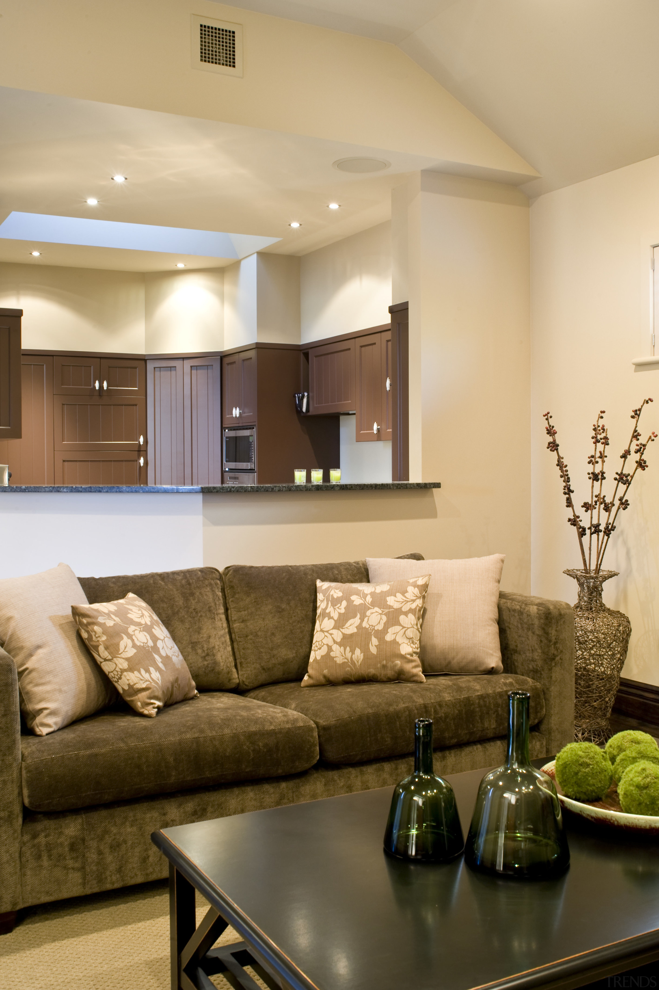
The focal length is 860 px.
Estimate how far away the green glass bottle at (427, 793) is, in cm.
157.3
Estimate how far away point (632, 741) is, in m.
1.820
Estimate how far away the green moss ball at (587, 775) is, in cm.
171.9
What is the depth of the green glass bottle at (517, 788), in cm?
151.1
